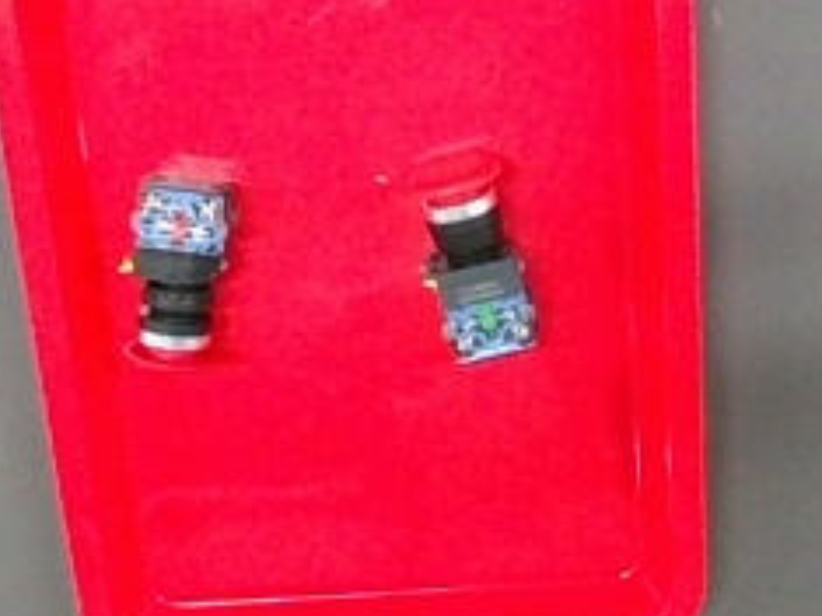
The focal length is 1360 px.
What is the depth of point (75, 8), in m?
0.53
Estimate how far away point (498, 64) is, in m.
0.53
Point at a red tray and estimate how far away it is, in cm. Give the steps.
Position in the image: (313, 502)
Edges: (29, 290), (696, 249)
Size in the image = sqrt((696 - 29)^2 + (290 - 249)^2) = 668 px
Real size: about 26.4 cm
Distance from the camera = focal length * real size / size in the image = 1360 * 26.4 / 668 = 53.7 cm
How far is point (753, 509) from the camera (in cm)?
58.8
